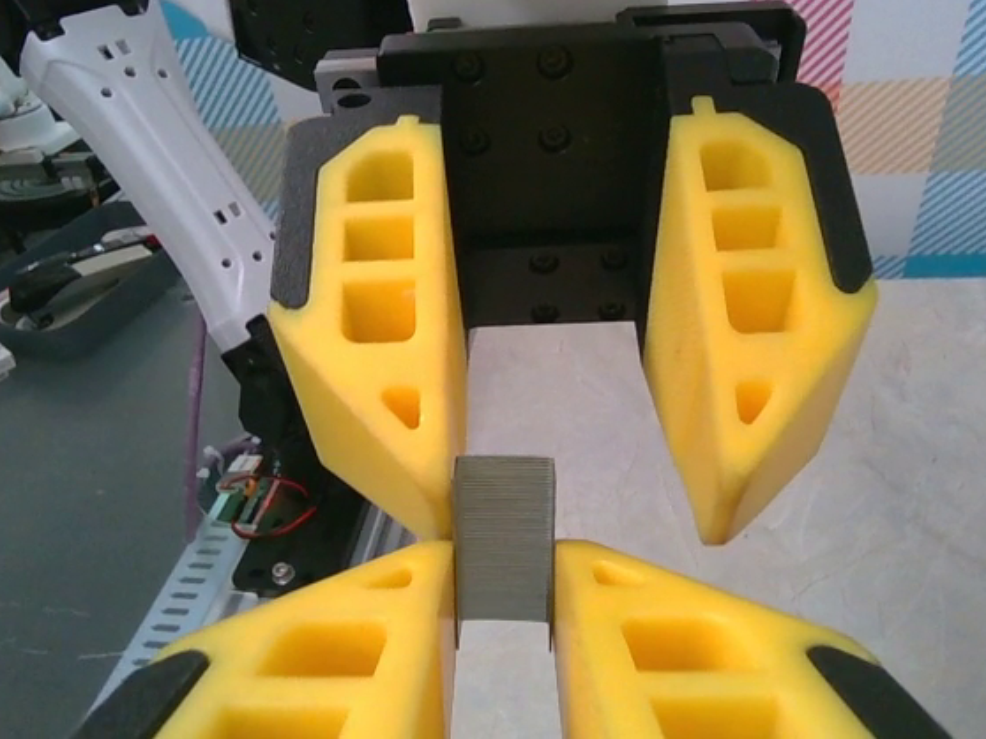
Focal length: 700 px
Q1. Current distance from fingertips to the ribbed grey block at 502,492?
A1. About 0.5 in from the ribbed grey block at 502,492.

